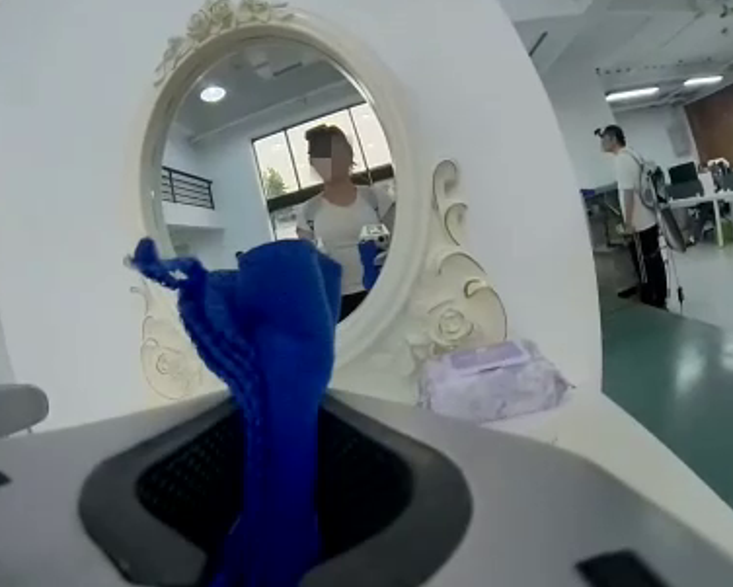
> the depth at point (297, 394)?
Roughly 88 millimetres from the viewpoint.
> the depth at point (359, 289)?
Roughly 452 millimetres from the viewpoint.
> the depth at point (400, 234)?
Roughly 420 millimetres from the viewpoint.
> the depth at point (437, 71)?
Roughly 386 millimetres from the viewpoint.
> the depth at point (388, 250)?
Roughly 430 millimetres from the viewpoint.
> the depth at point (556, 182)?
Roughly 419 millimetres from the viewpoint.
